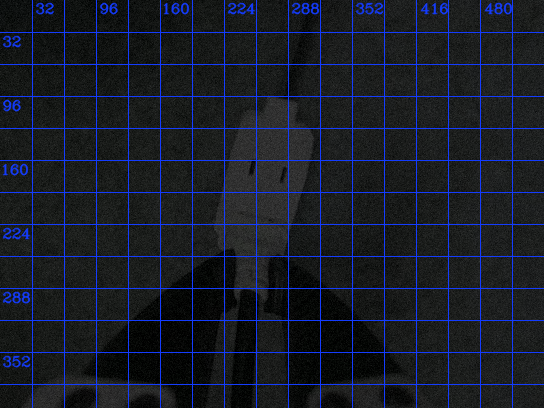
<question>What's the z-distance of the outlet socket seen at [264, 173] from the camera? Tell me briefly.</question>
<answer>Somewhere near 145 mm.</answer>
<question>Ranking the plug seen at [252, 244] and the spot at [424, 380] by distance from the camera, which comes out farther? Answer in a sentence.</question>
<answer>It's the spot at [424, 380].</answer>
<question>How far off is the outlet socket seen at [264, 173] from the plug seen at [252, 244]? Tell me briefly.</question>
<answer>Roughly 27 mm.</answer>
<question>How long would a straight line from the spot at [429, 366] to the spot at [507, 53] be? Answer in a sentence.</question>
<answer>My estimate is 163 mm.</answer>
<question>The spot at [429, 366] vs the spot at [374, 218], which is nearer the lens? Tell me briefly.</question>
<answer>The spot at [374, 218], it seems.</answer>
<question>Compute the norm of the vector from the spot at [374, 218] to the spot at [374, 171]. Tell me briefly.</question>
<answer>Around 23 mm, point to point.</answer>
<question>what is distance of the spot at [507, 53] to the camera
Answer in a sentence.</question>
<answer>I'd estimate 159 mm.</answer>
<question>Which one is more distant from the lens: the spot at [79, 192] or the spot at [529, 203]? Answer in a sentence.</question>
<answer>The spot at [529, 203] sits farther back.</answer>
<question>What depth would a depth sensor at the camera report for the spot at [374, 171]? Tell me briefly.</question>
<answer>Close to 169 mm.</answer>
